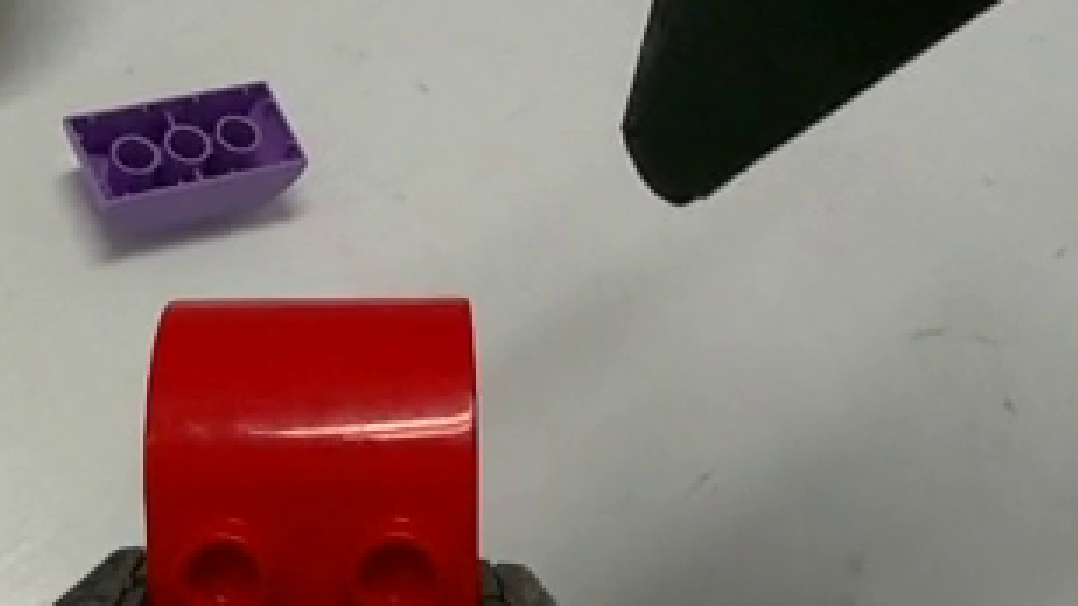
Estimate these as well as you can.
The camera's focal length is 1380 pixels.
**How long is the purple lego located at (201, 159) physically? A rough figure will do. Tell me briefly.**
65 mm.

**how wide the purple lego located at (201, 159) is? A rough figure will do. Answer in a sentence.**
My estimate is 38 mm.

**how far is it the purple lego located at (201, 159) to the red lego located at (309, 443)
A rough figure will do. Tell me briefly.**
Roughly 277 mm in a straight line.

**Which sits closer to the camera, the purple lego located at (201, 159) or the red lego located at (309, 443), in this frame? Answer in a sentence.**
I'd say the red lego.

